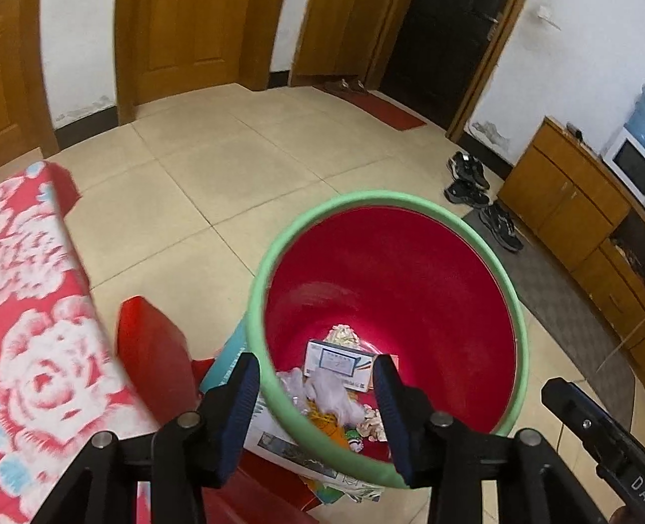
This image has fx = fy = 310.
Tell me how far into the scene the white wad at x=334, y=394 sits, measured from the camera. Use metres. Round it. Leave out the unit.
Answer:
0.36
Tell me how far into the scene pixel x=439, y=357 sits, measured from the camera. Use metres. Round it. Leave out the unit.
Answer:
0.36
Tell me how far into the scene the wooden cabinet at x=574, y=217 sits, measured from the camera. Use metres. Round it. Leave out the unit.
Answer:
1.10
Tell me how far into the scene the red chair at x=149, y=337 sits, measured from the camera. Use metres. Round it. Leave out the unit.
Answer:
0.23
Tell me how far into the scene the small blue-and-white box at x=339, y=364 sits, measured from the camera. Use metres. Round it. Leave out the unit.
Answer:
0.38
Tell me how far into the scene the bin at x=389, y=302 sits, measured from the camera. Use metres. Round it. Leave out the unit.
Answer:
0.39
